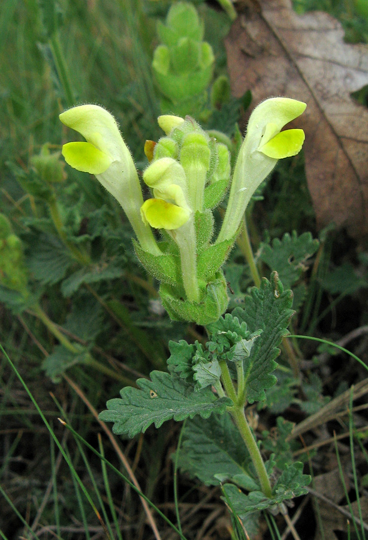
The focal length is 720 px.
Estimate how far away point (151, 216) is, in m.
0.104
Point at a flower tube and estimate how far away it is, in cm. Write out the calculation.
Pixel: (107, 162)
Endpoints: (76, 107), (159, 254)
Apparent size = √((159 - 76)² + (254 - 107)²) = 169 px
Real size ≈ 2.7 cm
Distance = focal length × real size / apparent size = 720 × 2.7 / 169 = 11.5 cm
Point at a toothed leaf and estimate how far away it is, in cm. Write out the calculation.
Pixel: (159, 404)
Endpoints: (100, 413), (231, 400)
Apparent size = √((231 - 100)² + (413 - 400)²) = 132 px
Real size ≈ 2.1 cm
Distance = focal length × real size / apparent size = 720 × 2.1 / 132 = 11.5 cm
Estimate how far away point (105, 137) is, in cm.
11.7
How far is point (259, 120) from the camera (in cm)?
11.7
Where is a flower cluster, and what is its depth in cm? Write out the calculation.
Pixel: (184, 193)
Endpoints: (171, 116), (205, 323)
Apparent size = √((205 - 171)² + (323 - 116)²) = 210 px
Real size ≈ 3.3 cm
Distance = focal length × real size / apparent size = 720 × 3.3 / 210 = 11.3 cm
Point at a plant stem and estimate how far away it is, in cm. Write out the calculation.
Pixel: (245, 429)
Endpoints: (220, 360), (270, 497)
Apparent size = √((270 - 220)² + (497 - 360)²) = 146 px
Real size ≈ 2.5 cm
Distance = focal length × real size / apparent size = 720 × 2.5 / 146 = 12.3 cm
